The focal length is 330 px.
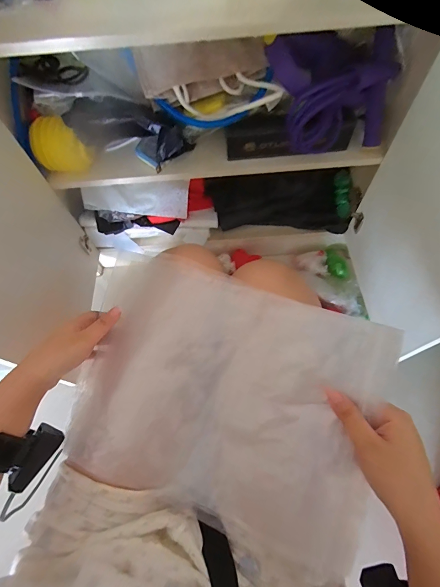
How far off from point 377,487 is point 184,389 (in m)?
0.212

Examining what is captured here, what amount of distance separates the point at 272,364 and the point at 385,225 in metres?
0.498

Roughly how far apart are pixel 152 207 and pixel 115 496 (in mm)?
596

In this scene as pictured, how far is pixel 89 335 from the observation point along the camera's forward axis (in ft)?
1.324

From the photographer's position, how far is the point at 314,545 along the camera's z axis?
321 mm

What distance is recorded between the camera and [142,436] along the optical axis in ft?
1.233

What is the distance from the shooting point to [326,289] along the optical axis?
2.857ft

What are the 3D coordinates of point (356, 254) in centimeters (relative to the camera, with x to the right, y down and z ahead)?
(34.9, -10.0, 85.1)

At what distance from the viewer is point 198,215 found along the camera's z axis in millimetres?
855

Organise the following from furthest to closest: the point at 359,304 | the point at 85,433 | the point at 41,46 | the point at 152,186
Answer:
the point at 359,304
the point at 152,186
the point at 41,46
the point at 85,433

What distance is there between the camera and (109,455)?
374 millimetres

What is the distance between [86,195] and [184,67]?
35.1cm

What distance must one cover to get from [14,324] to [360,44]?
0.902 m

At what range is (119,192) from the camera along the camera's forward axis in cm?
76.4

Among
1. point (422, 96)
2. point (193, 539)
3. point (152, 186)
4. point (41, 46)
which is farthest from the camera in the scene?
point (152, 186)

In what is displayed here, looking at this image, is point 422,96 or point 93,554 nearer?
point 93,554

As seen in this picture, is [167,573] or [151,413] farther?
[151,413]

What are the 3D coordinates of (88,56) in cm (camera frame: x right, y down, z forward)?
(-22.2, -40.0, 56.2)

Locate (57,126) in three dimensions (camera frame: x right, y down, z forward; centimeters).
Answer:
(-29.5, -30.5, 60.6)

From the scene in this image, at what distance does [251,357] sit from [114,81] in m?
0.546

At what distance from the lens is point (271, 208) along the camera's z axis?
880 mm

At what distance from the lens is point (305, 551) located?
0.325 m
